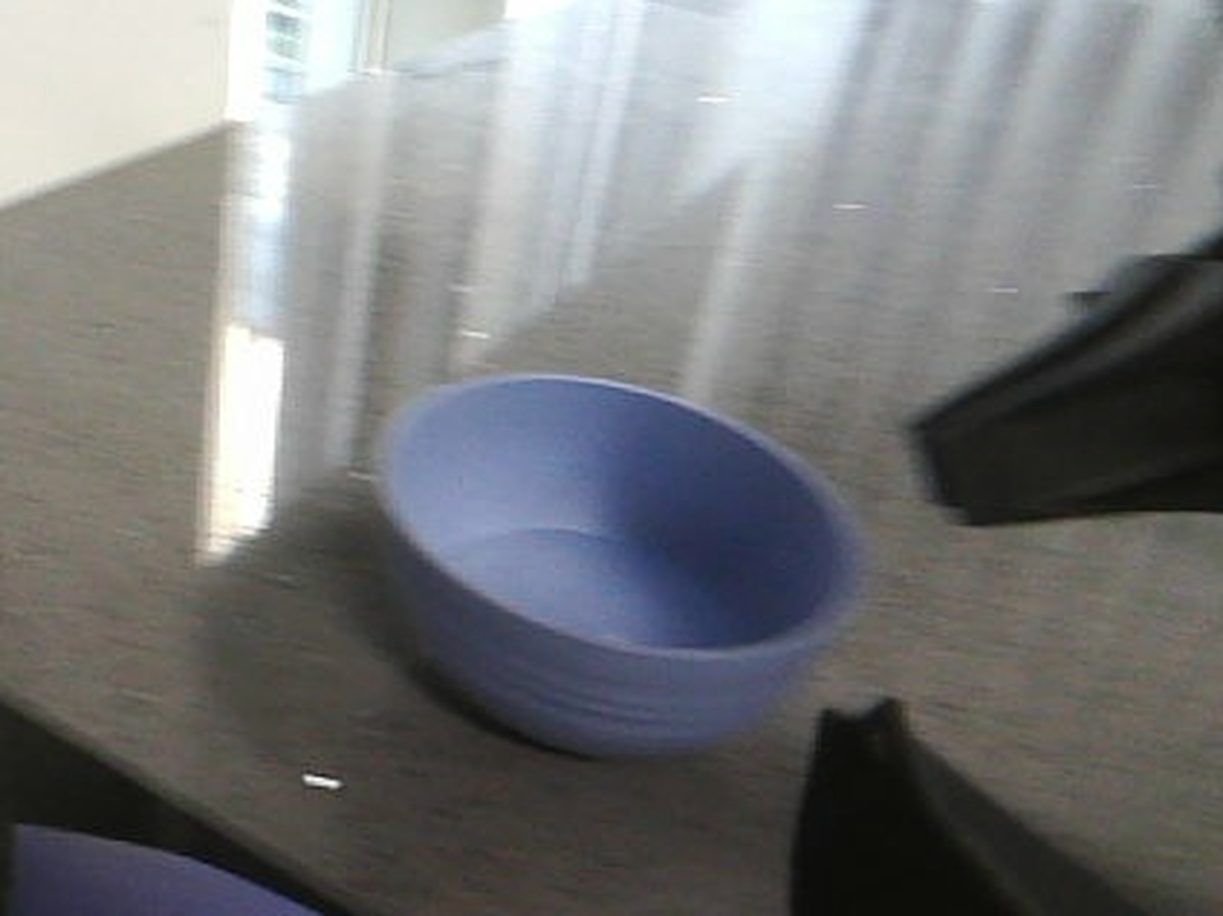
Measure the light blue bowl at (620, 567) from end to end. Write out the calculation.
Physical size ≈ 13.5 cm
Edge pixels: (390, 538), (851, 604)
Size in pixels = sqrt((851 - 390)^2 + (604 - 538)^2) = 466 px
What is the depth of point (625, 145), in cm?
90.7
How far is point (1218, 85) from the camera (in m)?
1.282
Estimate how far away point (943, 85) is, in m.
1.139
